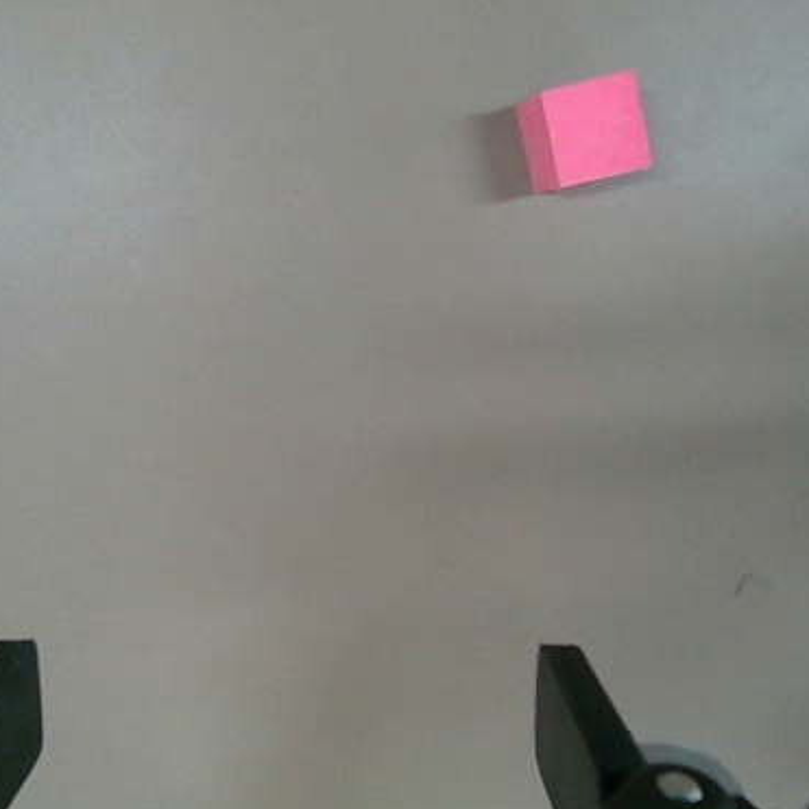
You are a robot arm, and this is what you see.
Distance and direction, both horizontal and vertical, from the gripper's aim to the pink-red cube at [583, 129]? I need it in mm.
right: 157 millimeters and up: 179 millimeters
How far ahead of your fingertips is the pink-red cube at [583, 129], counting only the way the gripper faces? I need it in mm.
366 millimeters
